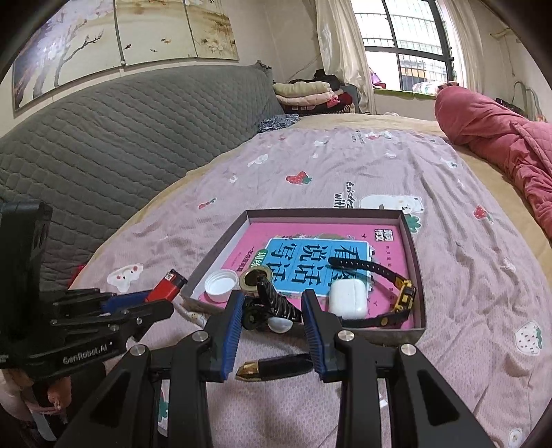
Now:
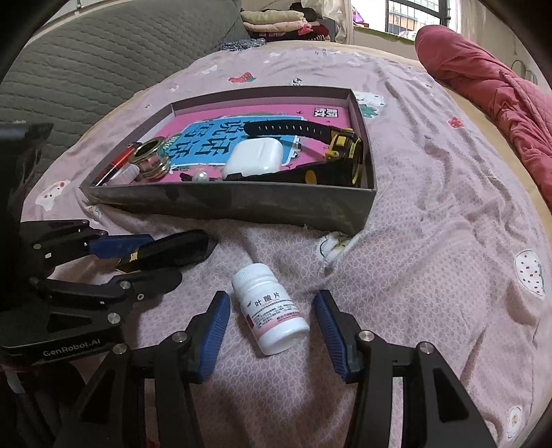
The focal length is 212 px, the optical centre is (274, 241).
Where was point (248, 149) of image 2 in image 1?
[345, 292]
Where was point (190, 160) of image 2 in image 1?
[289, 286]
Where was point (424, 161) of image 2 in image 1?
[455, 273]
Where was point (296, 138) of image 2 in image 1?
[368, 272]
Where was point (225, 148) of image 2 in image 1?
[317, 278]
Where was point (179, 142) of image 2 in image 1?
[269, 261]
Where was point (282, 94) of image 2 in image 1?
[347, 215]
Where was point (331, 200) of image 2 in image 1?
[402, 335]
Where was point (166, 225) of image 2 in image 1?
[283, 344]
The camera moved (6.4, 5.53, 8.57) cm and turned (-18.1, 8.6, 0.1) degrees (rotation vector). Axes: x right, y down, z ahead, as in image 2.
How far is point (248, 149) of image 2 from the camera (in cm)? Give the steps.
In image 1: (345, 292)
Lens distortion: too large to triangulate
Estimated depth: about 15.3 cm
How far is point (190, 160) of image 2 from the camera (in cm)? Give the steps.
In image 1: (289, 286)
Lens distortion: too large to triangulate
Estimated depth: about 19.3 cm
